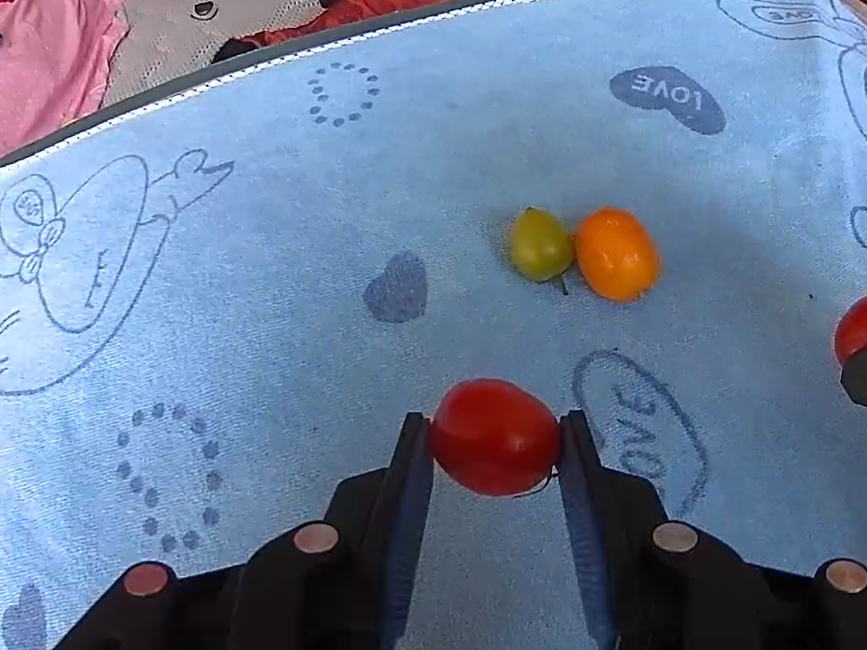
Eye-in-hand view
Trimming the picture strip by strip from its bottom, does the red tomato located at (490,435) survive longer than the green fruit located at (541,243)?
[1] no [2] yes
=> [1]
To centre the orange fruit located at (616,254) by trimming the frame, which side should I trim, right or left?
[1] right [2] left
=> [2]
